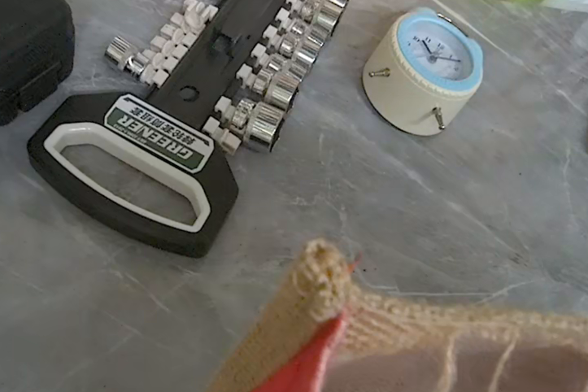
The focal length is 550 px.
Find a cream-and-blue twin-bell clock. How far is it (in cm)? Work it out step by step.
Pixel: (423, 71)
Opposite edges: (385, 117), (458, 27)
Span in pixels = sqrt((458 - 385)**2 + (117 - 27)**2) = 116 px
Physical span ~ 9.4 cm
Depth = focal length * physical span / span in pixels = 550 * 9.4 / 116 = 44.6 cm
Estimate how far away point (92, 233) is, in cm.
33.7
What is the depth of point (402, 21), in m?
0.433
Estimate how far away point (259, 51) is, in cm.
42.7
